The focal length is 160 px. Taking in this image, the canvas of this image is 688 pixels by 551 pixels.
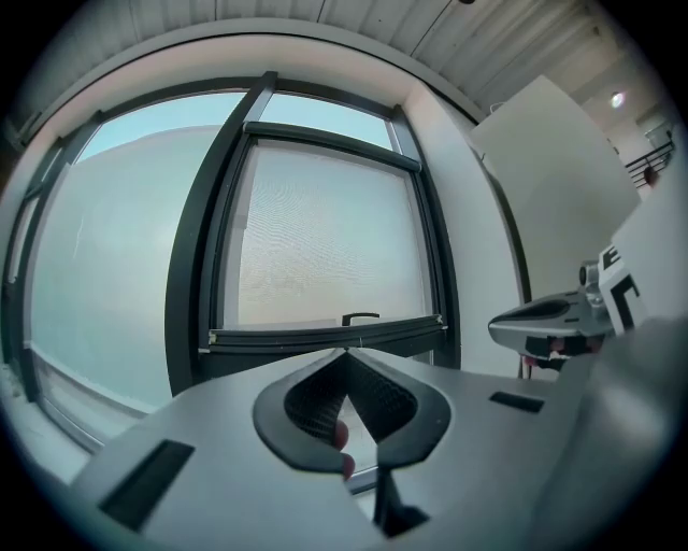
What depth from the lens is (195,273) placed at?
1.080 feet

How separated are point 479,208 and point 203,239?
2.998 feet

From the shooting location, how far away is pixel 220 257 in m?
0.400

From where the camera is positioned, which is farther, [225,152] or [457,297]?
[457,297]

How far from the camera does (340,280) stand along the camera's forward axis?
556 mm

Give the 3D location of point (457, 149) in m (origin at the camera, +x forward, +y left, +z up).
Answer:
(0.525, -0.504, 0.551)

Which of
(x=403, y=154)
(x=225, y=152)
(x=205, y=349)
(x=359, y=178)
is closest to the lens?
(x=205, y=349)

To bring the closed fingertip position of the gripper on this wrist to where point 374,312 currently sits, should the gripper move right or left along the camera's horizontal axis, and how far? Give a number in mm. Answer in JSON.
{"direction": "right", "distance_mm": 105}

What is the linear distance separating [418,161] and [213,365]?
117.9 centimetres

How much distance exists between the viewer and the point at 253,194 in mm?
507

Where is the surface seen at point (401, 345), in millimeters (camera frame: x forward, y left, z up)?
(520, -201, -254)

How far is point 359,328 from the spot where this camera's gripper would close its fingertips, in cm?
39.7

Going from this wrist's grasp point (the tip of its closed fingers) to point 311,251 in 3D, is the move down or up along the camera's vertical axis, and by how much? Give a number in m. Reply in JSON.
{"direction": "up", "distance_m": 0.128}

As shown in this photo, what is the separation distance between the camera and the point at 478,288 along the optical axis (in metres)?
0.496

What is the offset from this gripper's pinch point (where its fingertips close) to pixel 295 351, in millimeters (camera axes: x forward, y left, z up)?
(293, 139, -157)

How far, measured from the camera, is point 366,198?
2.185 ft

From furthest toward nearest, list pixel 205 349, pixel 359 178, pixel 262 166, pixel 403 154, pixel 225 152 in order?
1. pixel 403 154
2. pixel 359 178
3. pixel 262 166
4. pixel 225 152
5. pixel 205 349

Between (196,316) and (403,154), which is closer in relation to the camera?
(196,316)

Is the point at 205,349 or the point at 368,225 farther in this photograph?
the point at 368,225

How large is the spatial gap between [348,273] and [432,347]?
0.442 meters

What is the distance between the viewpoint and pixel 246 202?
0.494 meters

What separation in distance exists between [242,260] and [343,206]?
422 mm

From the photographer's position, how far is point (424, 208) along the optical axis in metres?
0.664

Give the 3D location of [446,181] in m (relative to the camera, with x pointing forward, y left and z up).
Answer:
(0.615, -0.474, 0.423)

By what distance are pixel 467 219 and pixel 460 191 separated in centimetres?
12.9

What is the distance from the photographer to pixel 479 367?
0.448 metres

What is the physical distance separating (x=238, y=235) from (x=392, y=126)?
1235 millimetres
